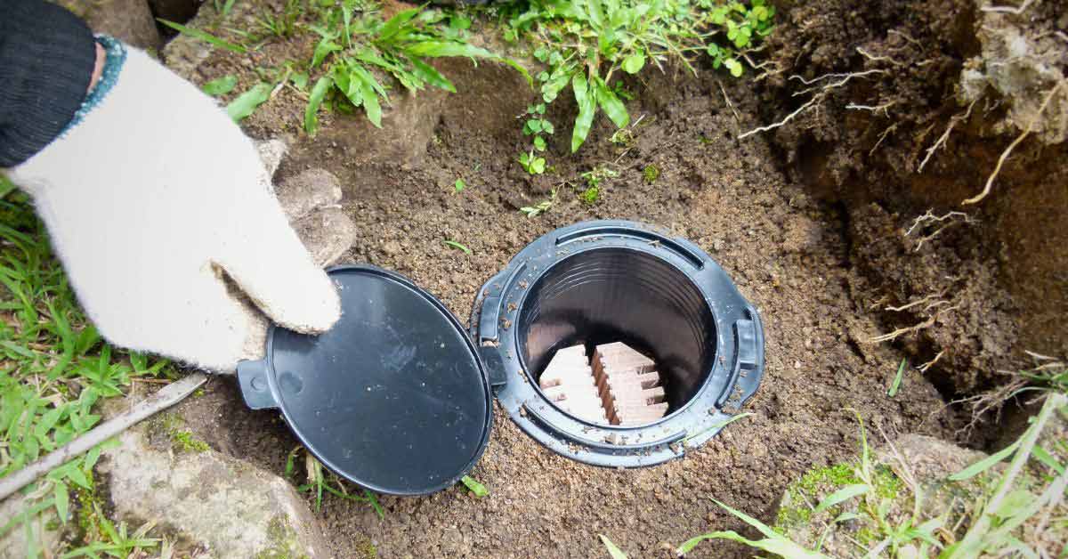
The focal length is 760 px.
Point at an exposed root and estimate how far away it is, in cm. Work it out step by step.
Pixel: (815, 97)
Edges: (739, 139), (883, 69)
Apparent span = √((883 - 739)² + (139 - 69)²) = 160 px
Real span ≈ 7.5 cm
Depth = focal length × real span / apparent span = 760 × 7.5 / 160 = 35.6 cm
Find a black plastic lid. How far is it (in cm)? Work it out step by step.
Pixel: (380, 387)
Edges: (271, 328), (485, 442)
Apparent span = √((485 - 271)² + (442 - 328)²) = 242 px
Real span ≈ 10.4 cm
Depth = focal length × real span / apparent span = 760 × 10.4 / 242 = 32.7 cm
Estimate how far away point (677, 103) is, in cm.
39.5
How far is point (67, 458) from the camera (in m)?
0.270
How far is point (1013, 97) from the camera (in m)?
0.283
